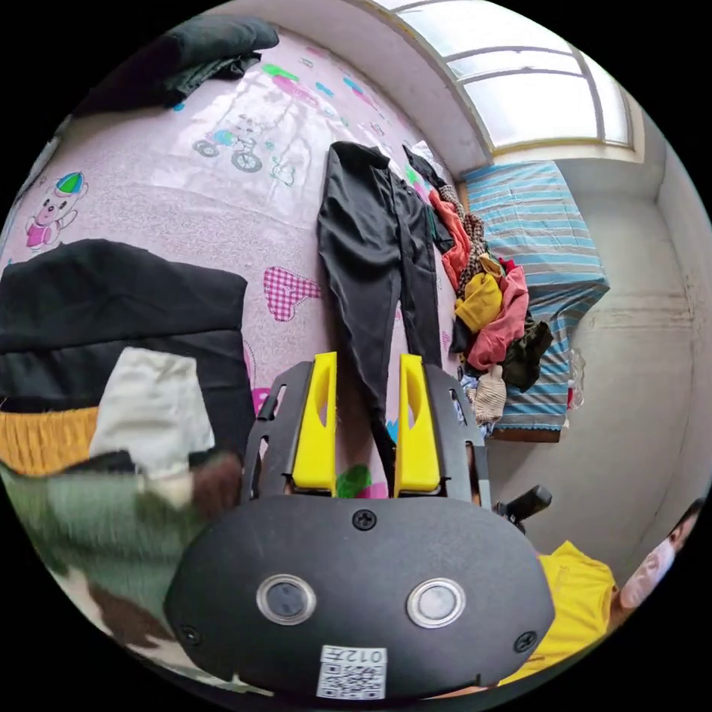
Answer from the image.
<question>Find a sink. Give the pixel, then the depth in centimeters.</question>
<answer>I can't see the sink here.</answer>
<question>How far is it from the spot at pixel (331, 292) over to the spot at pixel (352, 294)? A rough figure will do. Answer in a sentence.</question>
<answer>That's roughly 6 cm.</answer>
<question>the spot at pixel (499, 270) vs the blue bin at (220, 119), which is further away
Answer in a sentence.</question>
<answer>I don't see a blue bin.</answer>
